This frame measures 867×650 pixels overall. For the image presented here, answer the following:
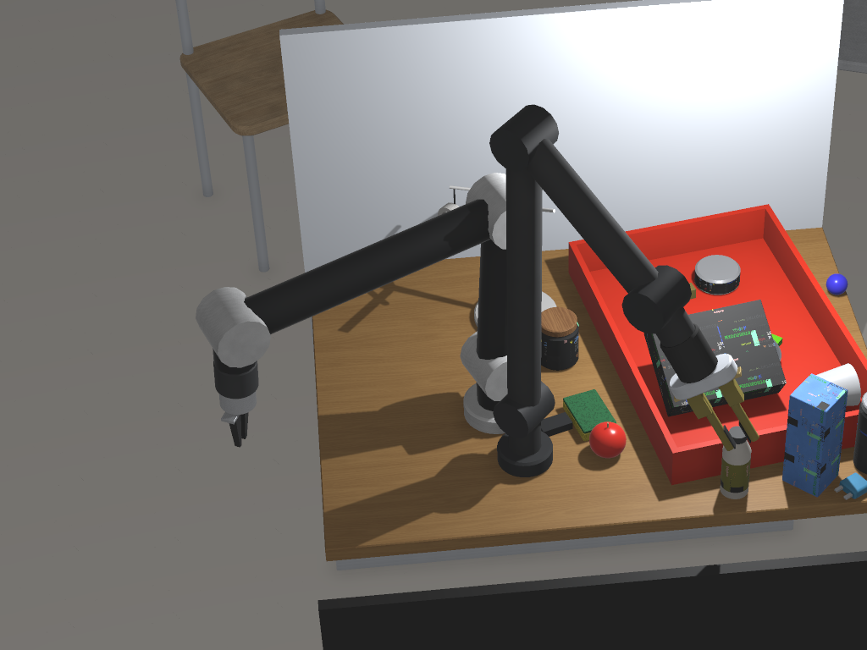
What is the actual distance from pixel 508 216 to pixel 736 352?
2.025 feet

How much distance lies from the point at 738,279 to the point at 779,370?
12.61 inches

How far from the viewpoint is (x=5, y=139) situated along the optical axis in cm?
597.4

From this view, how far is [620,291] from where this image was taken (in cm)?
393.8

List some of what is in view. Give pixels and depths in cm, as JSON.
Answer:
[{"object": "block", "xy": [556, 424], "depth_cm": 364.7}, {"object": "box", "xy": [814, 434], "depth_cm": 342.5}]

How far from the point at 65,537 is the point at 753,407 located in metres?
1.794

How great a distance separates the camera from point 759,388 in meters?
3.631

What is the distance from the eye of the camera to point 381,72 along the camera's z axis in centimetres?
380.2

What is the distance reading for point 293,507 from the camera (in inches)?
188.56

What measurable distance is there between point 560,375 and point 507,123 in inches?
29.62

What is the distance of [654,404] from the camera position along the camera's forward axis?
3589 millimetres

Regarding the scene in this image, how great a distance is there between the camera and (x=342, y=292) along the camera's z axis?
331.8 cm

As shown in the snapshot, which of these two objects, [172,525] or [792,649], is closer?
[792,649]

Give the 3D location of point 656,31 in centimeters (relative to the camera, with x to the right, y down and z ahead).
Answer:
(40.5, -53.3, 379.4)

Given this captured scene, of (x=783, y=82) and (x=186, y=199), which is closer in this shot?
(x=783, y=82)

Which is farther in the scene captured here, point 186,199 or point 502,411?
point 186,199

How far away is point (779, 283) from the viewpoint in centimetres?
393.6

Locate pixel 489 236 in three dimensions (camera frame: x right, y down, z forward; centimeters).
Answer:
(9.2, -14.4, 339.7)
